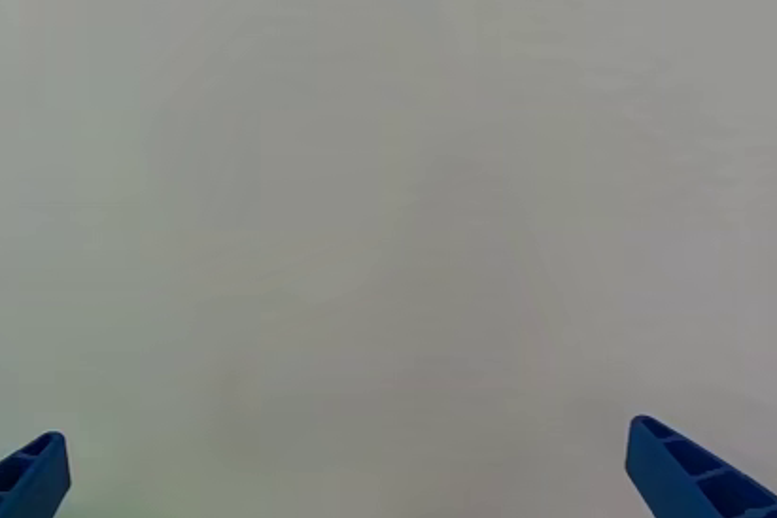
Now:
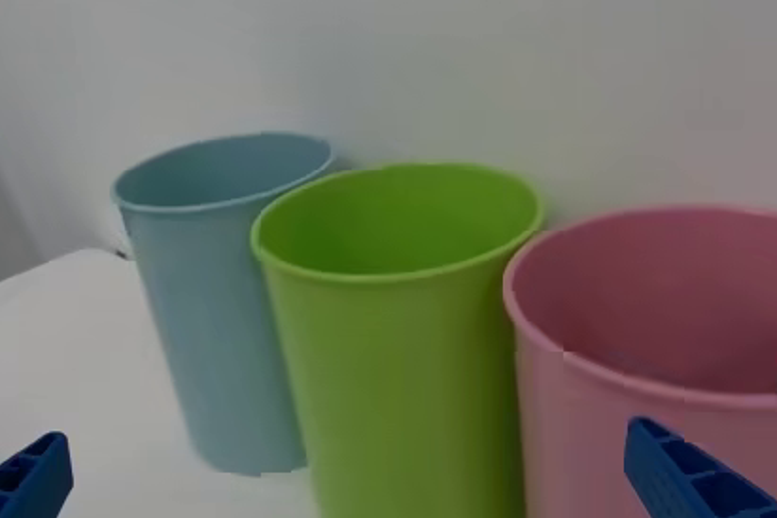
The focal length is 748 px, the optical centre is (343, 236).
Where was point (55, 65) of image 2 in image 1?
out of view
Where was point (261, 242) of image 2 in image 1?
out of view
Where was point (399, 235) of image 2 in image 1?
out of view
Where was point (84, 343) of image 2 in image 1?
out of view
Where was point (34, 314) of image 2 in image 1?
out of view
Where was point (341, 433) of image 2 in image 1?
out of view
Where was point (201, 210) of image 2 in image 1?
out of view
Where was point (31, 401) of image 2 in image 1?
out of view
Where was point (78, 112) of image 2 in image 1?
out of view
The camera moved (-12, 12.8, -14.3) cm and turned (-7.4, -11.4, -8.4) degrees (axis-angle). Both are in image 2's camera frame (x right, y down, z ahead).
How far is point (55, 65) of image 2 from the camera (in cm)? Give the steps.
In image 1: out of view, so can't triangulate
Depth by eye ≈ 88.3 cm
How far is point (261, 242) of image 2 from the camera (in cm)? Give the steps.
In image 1: out of view, so can't triangulate
Depth by eye ≈ 41.2 cm
